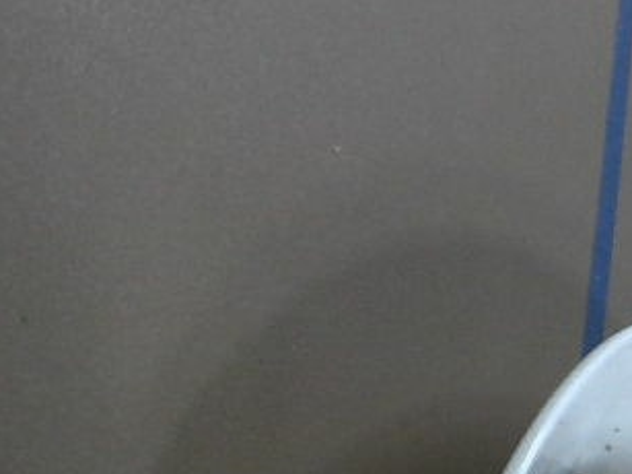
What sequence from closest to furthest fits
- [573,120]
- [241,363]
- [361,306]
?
[241,363]
[361,306]
[573,120]

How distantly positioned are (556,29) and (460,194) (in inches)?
2.57

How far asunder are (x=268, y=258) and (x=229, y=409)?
2.9cm

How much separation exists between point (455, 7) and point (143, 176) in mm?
100

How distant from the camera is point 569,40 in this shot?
26.3 centimetres

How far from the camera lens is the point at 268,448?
175 mm

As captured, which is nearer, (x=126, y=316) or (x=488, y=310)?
(x=126, y=316)

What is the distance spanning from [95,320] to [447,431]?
9.2 cm

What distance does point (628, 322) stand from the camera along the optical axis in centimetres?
27.4

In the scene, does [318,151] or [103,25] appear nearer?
[103,25]

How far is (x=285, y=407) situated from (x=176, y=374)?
0.084 feet

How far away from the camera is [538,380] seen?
23.8cm

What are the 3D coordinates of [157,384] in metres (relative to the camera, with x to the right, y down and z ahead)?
(-0.027, 0.025, 0.160)

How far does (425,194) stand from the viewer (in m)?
0.214

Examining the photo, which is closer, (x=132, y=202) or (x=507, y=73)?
(x=132, y=202)

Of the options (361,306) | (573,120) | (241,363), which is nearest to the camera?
(241,363)

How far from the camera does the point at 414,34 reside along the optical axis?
0.714 ft

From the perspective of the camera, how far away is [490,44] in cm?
23.8

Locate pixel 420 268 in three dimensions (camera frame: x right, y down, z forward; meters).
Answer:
(0.023, 0.007, 0.211)

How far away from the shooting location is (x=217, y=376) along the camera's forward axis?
16.9cm

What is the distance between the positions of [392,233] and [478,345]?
38 mm

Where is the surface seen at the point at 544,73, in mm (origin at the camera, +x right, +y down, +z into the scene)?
(59, -42, 254)

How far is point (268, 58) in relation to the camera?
186mm
